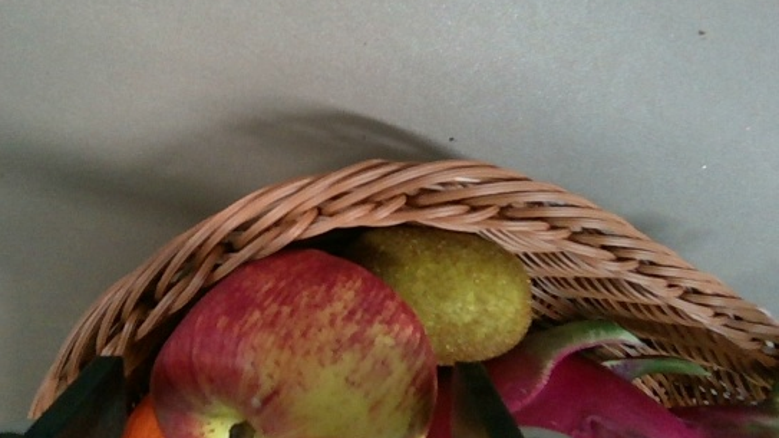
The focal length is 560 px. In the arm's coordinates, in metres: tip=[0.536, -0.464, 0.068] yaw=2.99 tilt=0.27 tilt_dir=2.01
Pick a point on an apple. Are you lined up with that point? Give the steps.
Apple: at (296, 378)
Going straight down, the gripper lands at: (289, 393)
Offset right in the image ≈ 0.000 m
Offset up in the image ≈ 0.029 m
Image right, in the arm's axes = (cos(yaw), sin(yaw)) = (cos(2.99), sin(2.99)) = (-0.989, 0.151)
Image up, in the arm's axes = (-sin(yaw), cos(yaw)) = (-0.151, -0.989)
Move = offset right * image right + offset up * image up = 0.000 * (-0.989, 0.151) + 0.029 * (-0.151, -0.989) = (-0.004, -0.029) m
New position = tip + move = (0.536, -0.464) + (-0.004, -0.029) = (0.532, -0.493) m
Distance to move = sqrt((-0.004)^2 + (-0.029)^2) = 0.029 m
Lined up (within 0.02 m)? 0.029 >= 0.02, so no
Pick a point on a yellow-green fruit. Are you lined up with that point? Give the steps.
Yellow-green fruit: at (465, 285)
Going straight down, the gripper lands at: (289, 393)
Offset right in the image ≈ 0.057 m
Offset up in the image ≈ 0.025 m
Image right, in the arm's axes = (cos(yaw), sin(yaw)) = (cos(2.99), sin(2.99)) = (-0.989, 0.151)
Image up, in the arm's axes = (-sin(yaw), cos(yaw)) = (-0.151, -0.989)
Move = offset right * image right + offset up * image up = 0.057 * (-0.989, 0.151) + 0.025 * (-0.151, -0.989) = (-0.060, -0.016) m
New position = tip + move = (0.536, -0.464) + (-0.060, -0.016) = (0.476, -0.480) m
Distance to move = sqrt((-0.060)^2 + (-0.016)^2) = 0.062 m
Lined up (within 0.02 m)? 0.062 >= 0.02, so no
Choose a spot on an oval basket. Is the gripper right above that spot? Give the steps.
Oval basket: at (593, 266)
Going straight down, the gripper lands at: (289, 393)
Offset right in the image ≈ 0.106 m
Offset up in the image ≈ 0.022 m
Image right, in the arm's axes = (cos(yaw), sin(yaw)) = (cos(2.99), sin(2.99)) = (-0.989, 0.151)
Image up, in the arm's axes = (-sin(yaw), cos(yaw)) = (-0.151, -0.989)
Move = offset right * image right + offset up * image up = 0.106 * (-0.989, 0.151) + 0.022 * (-0.151, -0.989) = (-0.108, -0.006) m
New position = tip + move = (0.536, -0.464) + (-0.108, -0.006) = (0.428, -0.470) m
Distance to move = sqrt((-0.108)^2 + (-0.006)^2) = 0.108 m
Lined up (within 0.02 m)? 0.108 >= 0.02, so no
